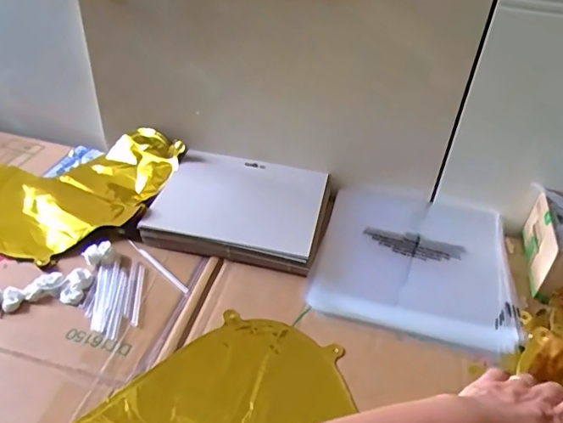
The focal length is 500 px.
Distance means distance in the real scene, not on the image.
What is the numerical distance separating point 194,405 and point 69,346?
0.14 m

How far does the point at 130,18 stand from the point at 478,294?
56.2cm

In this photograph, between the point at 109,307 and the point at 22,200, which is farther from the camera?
the point at 22,200

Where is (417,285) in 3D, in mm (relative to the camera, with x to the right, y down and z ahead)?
(150, 82, 553)

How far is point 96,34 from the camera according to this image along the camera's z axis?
0.65 m

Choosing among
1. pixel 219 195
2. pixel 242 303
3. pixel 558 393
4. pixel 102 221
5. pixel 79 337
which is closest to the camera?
pixel 558 393

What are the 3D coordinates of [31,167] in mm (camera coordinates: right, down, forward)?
(-362, -63, 729)

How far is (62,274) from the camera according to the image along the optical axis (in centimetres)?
52.0

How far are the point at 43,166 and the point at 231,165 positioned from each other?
0.957 ft

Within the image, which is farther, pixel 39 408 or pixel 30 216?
pixel 30 216

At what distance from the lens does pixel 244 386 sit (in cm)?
44.5

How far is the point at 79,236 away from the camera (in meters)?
0.57

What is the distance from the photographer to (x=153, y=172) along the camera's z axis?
670mm

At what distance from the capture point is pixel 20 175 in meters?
0.65

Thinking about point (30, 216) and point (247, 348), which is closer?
point (247, 348)

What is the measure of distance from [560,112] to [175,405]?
0.60 metres

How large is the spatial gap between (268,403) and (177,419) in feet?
0.25

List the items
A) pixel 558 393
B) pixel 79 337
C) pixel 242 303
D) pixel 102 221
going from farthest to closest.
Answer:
1. pixel 102 221
2. pixel 242 303
3. pixel 79 337
4. pixel 558 393

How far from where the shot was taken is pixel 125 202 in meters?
0.63

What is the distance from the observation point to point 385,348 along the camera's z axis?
1.615 ft

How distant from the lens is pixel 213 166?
0.67 metres

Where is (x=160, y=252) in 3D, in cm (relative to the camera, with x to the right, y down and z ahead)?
(-13.9, 4.7, 57.9)

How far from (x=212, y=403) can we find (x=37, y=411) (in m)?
0.14
